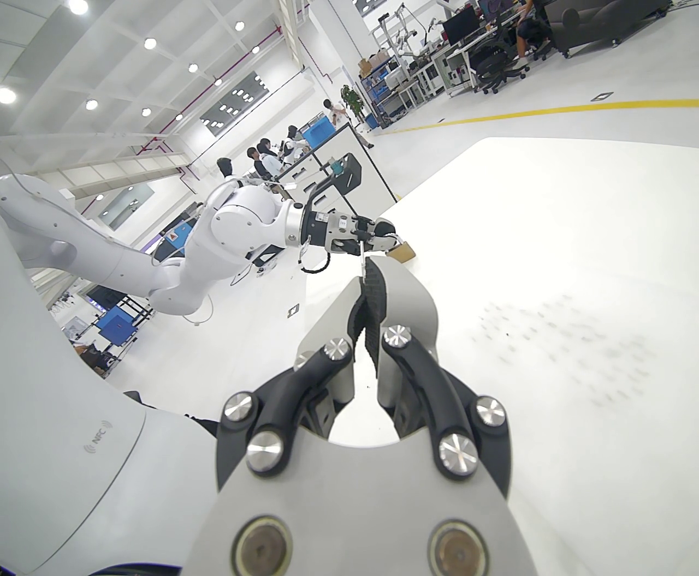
From the lens, the spot at pixel (628,275) is about 0.7 feet away.
From the lens, the spot at pixel (575,70) is about 8.4 feet away.
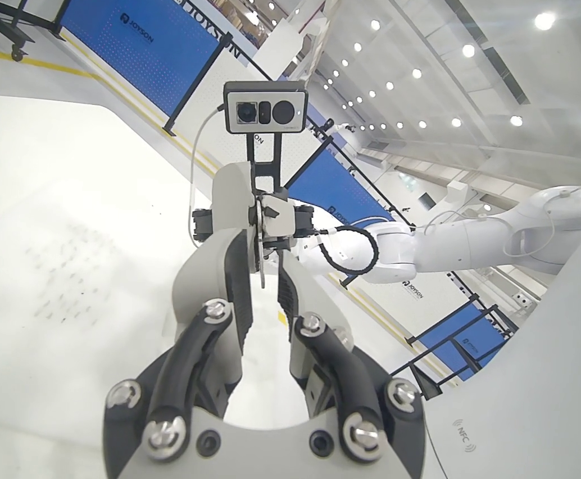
From the lens, the spot at pixel (373,113) is about 22.2 feet away.
From the lens, the spot at pixel (355,178) is about 11.2 feet away.
